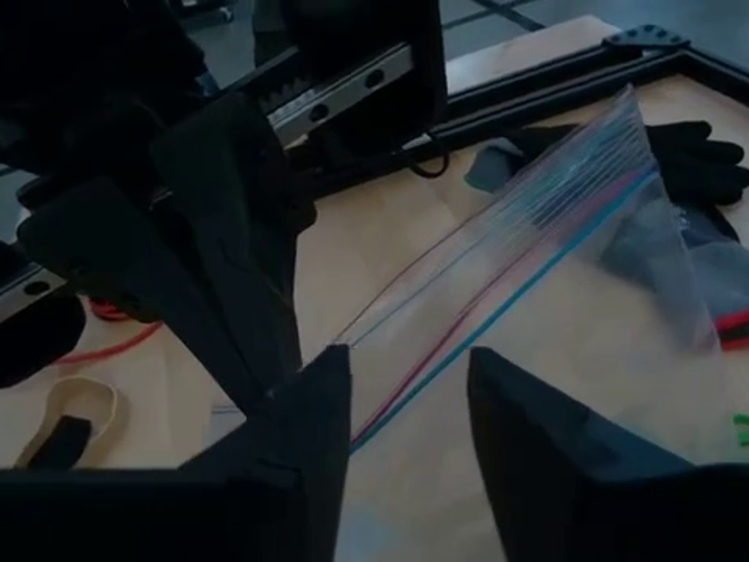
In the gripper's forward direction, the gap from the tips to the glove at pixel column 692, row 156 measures 31 centimeters.
